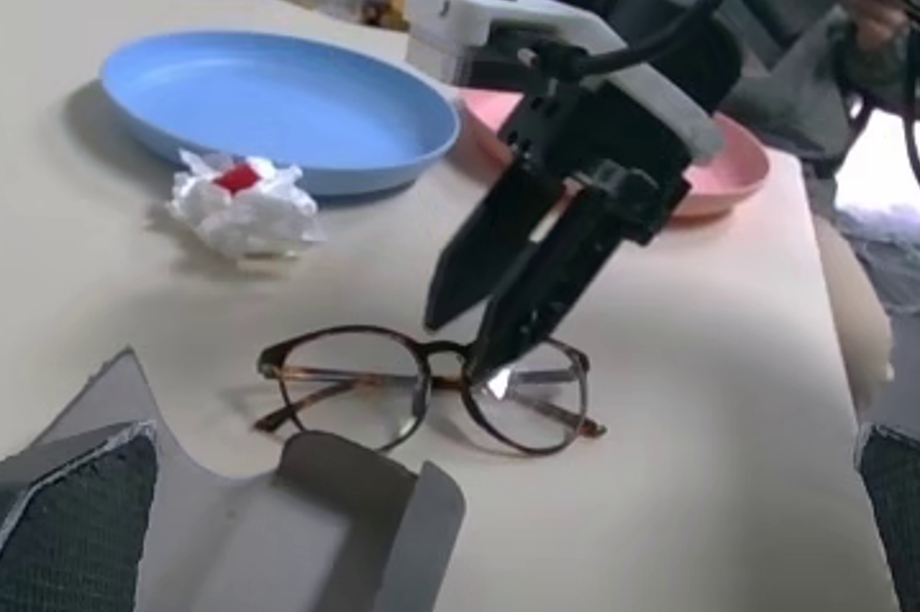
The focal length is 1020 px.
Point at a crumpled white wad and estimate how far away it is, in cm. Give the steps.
Location: (242, 208)
Endpoints: (238, 260), (245, 160)
Size in pixels = √((245 - 238)² + (260 - 160)²) = 100 px
Actual size ≈ 4.4 cm
Distance from the camera = focal length · actual size / size in pixels = 1020 · 4.4 / 100 = 44.9 cm
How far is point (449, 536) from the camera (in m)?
0.28
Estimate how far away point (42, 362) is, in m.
0.35
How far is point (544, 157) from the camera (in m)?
0.32
